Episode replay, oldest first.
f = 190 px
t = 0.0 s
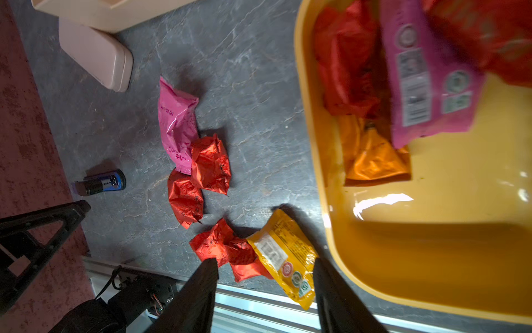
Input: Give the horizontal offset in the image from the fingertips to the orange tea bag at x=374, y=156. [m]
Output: That's 0.096 meters to the right.
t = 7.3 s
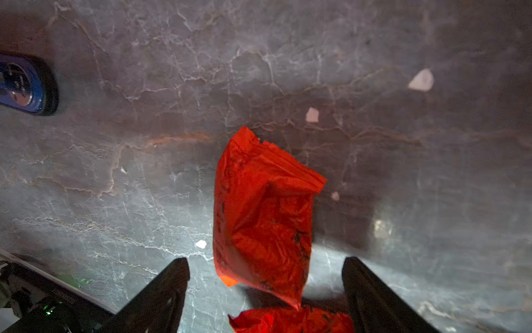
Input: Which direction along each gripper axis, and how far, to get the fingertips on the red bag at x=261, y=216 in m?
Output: Approximately 0.001 meters to the left, 0.024 meters up and 0.011 meters forward.
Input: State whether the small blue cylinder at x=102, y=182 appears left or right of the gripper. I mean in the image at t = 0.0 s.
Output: The small blue cylinder at x=102, y=182? left.
